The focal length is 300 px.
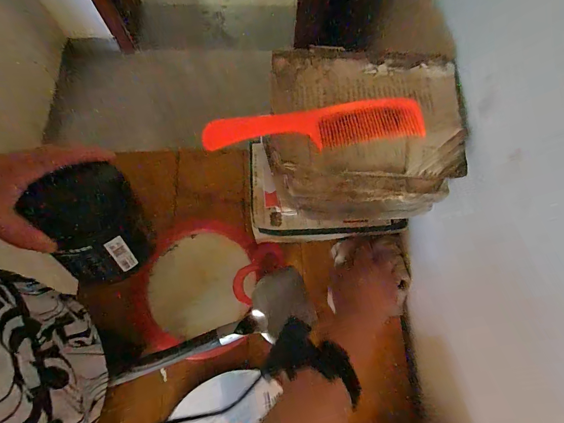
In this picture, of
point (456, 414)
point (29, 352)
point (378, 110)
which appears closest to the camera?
point (29, 352)

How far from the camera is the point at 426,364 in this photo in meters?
0.423

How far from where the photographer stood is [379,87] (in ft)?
1.079

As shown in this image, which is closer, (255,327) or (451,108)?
(451,108)

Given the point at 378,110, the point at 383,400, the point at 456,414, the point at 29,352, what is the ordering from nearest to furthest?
the point at 29,352 → the point at 378,110 → the point at 456,414 → the point at 383,400

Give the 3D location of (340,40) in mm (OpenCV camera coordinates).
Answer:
(113, -327, 573)

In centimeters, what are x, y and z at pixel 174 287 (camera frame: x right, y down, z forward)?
(-16.5, 11.6, 46.1)

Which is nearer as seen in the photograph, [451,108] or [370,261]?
[451,108]

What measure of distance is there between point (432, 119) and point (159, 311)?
0.439m

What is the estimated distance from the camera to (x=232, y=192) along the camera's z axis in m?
0.477

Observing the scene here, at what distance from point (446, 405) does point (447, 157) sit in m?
0.316

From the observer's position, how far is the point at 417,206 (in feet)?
1.307

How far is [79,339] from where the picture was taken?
331 mm

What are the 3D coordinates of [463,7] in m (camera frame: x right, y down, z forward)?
(0.334, -0.376, 0.553)

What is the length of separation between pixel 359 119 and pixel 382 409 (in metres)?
0.389

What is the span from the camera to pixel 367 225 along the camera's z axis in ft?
1.517

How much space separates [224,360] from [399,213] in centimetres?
32.4

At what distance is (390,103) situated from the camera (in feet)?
1.033

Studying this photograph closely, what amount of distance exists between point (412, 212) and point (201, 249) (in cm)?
31.8

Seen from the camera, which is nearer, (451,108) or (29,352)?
(29,352)

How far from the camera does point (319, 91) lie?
1.056ft

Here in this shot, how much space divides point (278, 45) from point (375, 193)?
40.4cm

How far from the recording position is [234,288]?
0.443 metres
